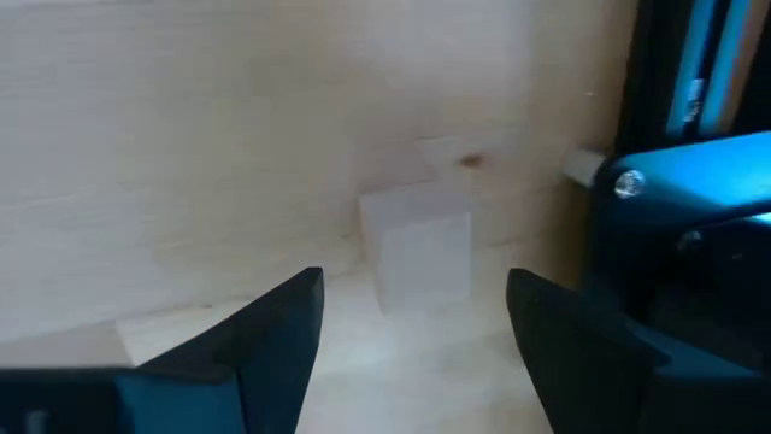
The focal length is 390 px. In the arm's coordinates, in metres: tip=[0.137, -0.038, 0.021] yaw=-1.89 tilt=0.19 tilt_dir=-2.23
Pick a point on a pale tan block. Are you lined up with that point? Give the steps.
Pale tan block: at (416, 241)
Where the gripper would land: (409, 257)
Offset right in the image ≈ 0.003 m
Offset up in the image ≈ 0.005 m
Image right, in the arm's axes = (cos(yaw), sin(yaw)) = (cos(-1.89), sin(-1.89)) = (-0.314, -0.949)
Image up, in the arm's axes = (-sin(yaw), cos(yaw)) = (0.949, -0.314)
Move = offset right × image right + offset up × image up = 0.003 × (-0.314, -0.949) + 0.005 × (0.949, -0.314) = (0.004, -0.004) m
Target = tip + move = (0.137, -0.038) + (0.004, -0.004) = (0.141, -0.042) m
Length of the move = √(0.004² + (-0.004)²) = 0.006 m
Lined up (within 0.02 m)? 0.006 < 0.02, so yes
